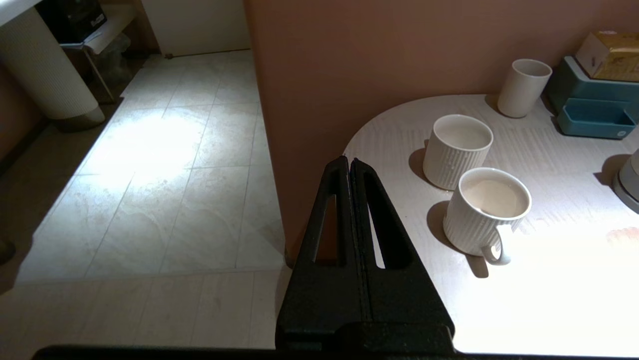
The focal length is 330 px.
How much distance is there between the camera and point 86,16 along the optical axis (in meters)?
2.042

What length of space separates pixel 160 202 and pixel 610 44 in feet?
5.829

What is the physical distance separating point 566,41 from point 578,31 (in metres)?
0.024

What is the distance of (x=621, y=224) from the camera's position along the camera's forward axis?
1.639 ft

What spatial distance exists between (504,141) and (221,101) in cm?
201.1

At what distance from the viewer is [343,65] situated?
2.303 ft

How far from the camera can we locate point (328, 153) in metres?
0.897

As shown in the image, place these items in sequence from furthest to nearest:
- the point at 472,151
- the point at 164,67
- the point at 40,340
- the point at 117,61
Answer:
the point at 164,67, the point at 117,61, the point at 40,340, the point at 472,151

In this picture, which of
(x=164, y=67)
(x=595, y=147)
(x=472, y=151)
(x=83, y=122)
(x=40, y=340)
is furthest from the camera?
(x=164, y=67)

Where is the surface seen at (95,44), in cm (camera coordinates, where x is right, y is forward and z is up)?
(-141.3, 202.9, 86.9)

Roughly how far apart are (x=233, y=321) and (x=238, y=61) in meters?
2.119

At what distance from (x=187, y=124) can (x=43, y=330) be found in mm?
1306

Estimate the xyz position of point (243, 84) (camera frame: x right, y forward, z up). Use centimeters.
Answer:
(-56.8, 241.9, 73.5)

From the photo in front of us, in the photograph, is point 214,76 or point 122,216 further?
point 214,76

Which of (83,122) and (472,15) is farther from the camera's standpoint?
(83,122)

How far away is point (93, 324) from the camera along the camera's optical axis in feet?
4.120

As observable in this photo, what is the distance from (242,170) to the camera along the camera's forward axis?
70.77 inches

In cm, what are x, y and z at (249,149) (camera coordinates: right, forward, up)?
(-41.0, 191.1, 19.6)

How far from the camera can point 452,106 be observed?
2.390 feet

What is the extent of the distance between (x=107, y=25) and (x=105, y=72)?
12.77 inches

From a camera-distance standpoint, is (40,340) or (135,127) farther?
(135,127)

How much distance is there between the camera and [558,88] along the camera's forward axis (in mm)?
689

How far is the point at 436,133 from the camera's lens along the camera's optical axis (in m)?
0.508
